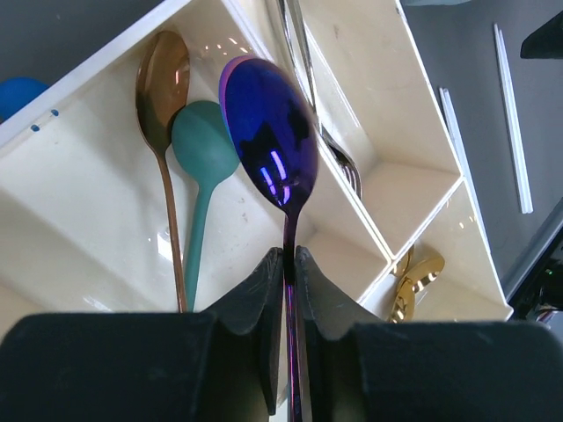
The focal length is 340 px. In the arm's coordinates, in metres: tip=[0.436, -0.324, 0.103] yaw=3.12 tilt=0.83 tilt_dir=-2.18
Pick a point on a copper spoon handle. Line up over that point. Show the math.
Copper spoon handle: at (171, 206)
Spot straight below the gripper: (226, 220)
Error right in the picture ≈ -0.037 m
Error up in the picture ≈ 0.017 m
Picture right, in the arm's axes = (cos(yaw), sin(yaw)) = (cos(3.12), sin(3.12)) = (-1.000, 0.022)
Picture up, in the arm's axes = (-sin(yaw), cos(yaw)) = (-0.022, -1.000)
Move = error right * picture right + error up * picture up = -0.037 * (-1.000, 0.022) + 0.017 * (-0.022, -1.000) = (0.037, -0.018) m
New position = tip + move = (0.436, -0.324) + (0.037, -0.018) = (0.473, -0.342) m
Distance to move = sqrt(0.037^2 + (-0.018)^2) = 0.041 m
Lined up already (within 0.02 m)? 0.041 >= 0.02, so no
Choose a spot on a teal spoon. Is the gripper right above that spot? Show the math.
Teal spoon: at (202, 145)
Spot straight below the gripper: (226, 220)
Error right in the picture ≈ -0.017 m
Error up in the picture ≈ 0.046 m
Picture right, in the arm's axes = (cos(yaw), sin(yaw)) = (cos(3.12), sin(3.12)) = (-1.000, 0.022)
Picture up, in the arm's axes = (-sin(yaw), cos(yaw)) = (-0.022, -1.000)
Move = error right * picture right + error up * picture up = -0.017 * (-1.000, 0.022) + 0.046 * (-0.022, -1.000) = (0.016, -0.046) m
New position = tip + move = (0.436, -0.324) + (0.016, -0.046) = (0.452, -0.370) m
Distance to move = sqrt(0.016^2 + (-0.046)^2) = 0.049 m
Lined up (within 0.02 m)? 0.049 >= 0.02, so no
